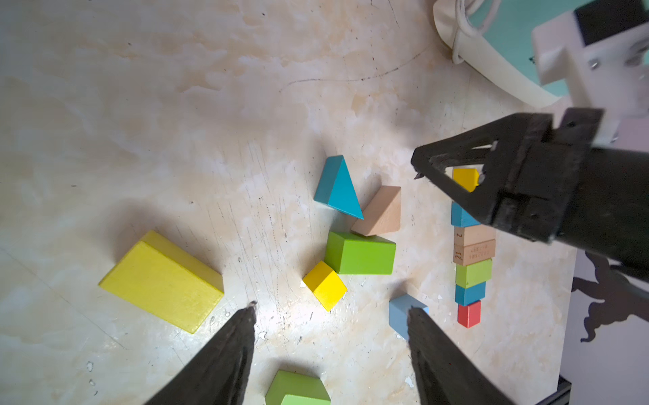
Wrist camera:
Would moving the gripper 50 mm in its pointing direction leave it still before the green block? Answer yes or no. -> Yes.
Lateral offset, tool tip to the green block? -> Around 29 mm to the right.
Are my fingertips within 200 mm of the teal wedge? Answer yes or no. -> Yes.
How far is the fingertip position from the yellow cube at <325, 286>? -> Distance is 98 mm.
Could you tell me how far to the left or right the light blue cube at <400, 312> is from the fingers? -> About 79 mm to the right, I think.
